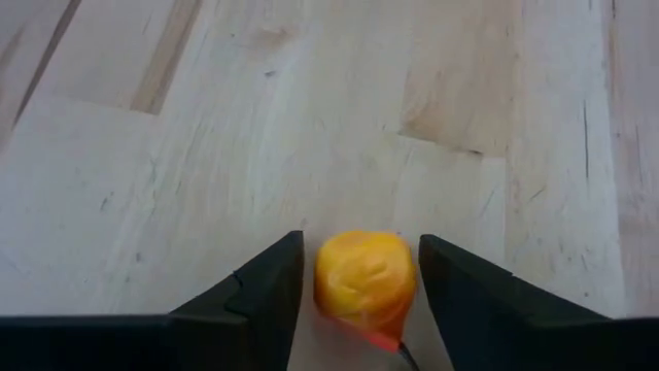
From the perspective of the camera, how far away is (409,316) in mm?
107

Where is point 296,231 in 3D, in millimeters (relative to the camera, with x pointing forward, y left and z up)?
(108, 12, -14)

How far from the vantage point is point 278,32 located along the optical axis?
132 mm

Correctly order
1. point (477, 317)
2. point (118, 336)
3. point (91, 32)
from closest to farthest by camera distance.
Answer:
point (118, 336)
point (477, 317)
point (91, 32)

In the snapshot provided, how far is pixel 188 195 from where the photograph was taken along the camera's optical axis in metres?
0.11

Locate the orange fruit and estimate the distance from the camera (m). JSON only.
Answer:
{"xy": [362, 280], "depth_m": 0.086}

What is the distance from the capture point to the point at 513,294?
0.07m

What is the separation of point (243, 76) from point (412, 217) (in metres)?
0.08

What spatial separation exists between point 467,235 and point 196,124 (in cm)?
10.4

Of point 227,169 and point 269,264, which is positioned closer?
point 269,264

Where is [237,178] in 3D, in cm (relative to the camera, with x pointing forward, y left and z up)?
(11.4, 3.2, 0.3)

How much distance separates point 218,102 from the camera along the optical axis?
12.1 cm

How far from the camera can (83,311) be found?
0.10 meters

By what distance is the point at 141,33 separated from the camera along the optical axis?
125 millimetres

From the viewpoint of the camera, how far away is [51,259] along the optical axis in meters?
0.10

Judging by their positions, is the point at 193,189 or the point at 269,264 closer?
the point at 269,264

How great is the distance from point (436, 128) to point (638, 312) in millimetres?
96

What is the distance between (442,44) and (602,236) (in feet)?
0.32
